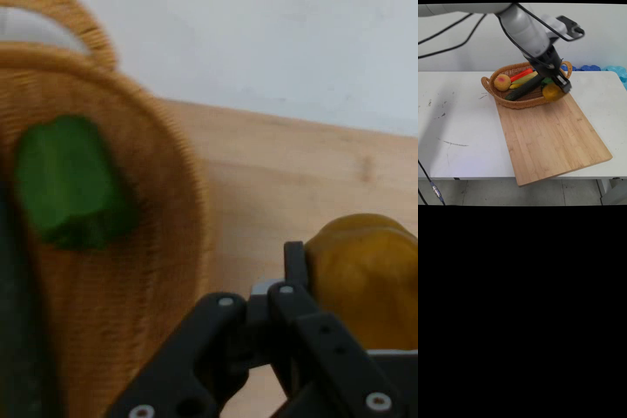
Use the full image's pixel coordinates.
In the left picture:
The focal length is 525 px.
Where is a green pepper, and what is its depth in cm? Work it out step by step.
Pixel: (69, 183)
Endpoints: (34, 125), (104, 246)
Span in pixels = sqrt((104 - 34)^2 + (246 - 125)^2) = 140 px
True span ≈ 9.3 cm
Distance from the camera = focal length * true span / span in pixels = 525 * 9.3 / 140 = 34.9 cm
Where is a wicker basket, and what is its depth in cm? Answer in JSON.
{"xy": [166, 261], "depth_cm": 37.7}
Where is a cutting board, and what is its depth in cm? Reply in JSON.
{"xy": [348, 183], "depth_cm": 39.3}
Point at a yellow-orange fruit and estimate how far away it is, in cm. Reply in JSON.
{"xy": [375, 283], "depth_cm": 17.1}
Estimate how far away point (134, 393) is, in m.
0.104
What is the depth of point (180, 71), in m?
0.429
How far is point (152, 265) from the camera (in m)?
0.379
